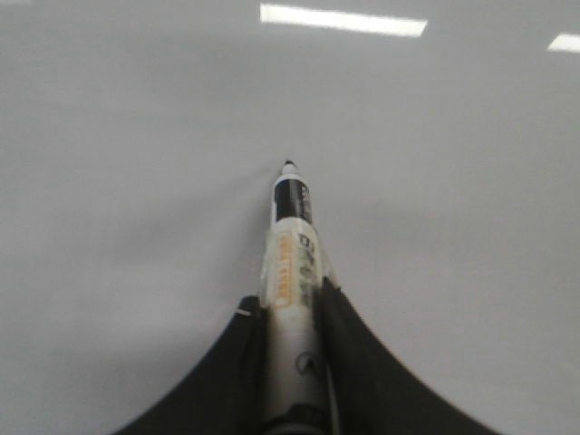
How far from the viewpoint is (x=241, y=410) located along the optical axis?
6.8cm

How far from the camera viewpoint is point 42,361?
0.247 meters

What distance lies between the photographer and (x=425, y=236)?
218 millimetres

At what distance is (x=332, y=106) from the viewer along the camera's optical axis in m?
0.197

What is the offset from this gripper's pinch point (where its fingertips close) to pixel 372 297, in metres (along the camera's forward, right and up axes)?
(0.115, 0.041, -0.015)

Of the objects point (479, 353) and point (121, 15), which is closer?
point (121, 15)

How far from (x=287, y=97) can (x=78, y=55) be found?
91 mm

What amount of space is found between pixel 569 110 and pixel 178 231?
186mm

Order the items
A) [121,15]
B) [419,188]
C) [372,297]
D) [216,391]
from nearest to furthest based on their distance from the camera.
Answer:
[216,391] → [121,15] → [419,188] → [372,297]

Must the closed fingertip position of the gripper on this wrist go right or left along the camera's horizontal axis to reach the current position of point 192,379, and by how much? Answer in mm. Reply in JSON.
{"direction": "left", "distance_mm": 19}

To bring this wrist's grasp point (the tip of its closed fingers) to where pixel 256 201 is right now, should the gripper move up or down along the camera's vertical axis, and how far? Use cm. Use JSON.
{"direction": "up", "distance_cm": 3.5}

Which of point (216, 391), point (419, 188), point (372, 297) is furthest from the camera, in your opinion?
point (372, 297)

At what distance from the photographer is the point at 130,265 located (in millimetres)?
226

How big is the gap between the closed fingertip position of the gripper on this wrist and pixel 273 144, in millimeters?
107

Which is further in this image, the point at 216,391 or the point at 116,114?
the point at 116,114

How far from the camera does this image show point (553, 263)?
8.75 inches

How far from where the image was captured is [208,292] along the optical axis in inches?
9.11

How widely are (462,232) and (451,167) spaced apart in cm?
3.4

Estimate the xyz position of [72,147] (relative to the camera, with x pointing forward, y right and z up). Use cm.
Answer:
(20.5, -9.8, 2.7)

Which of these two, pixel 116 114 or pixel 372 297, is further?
pixel 372 297

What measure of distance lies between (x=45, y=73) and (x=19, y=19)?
23 mm

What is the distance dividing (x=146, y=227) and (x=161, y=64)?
77 millimetres

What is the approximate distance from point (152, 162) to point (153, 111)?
24mm

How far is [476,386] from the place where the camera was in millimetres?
250

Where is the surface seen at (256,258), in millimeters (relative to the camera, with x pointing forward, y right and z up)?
(224, -15, -26)

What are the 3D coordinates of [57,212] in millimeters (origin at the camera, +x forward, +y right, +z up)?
(216, -110, -3)

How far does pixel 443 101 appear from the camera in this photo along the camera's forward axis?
196 mm
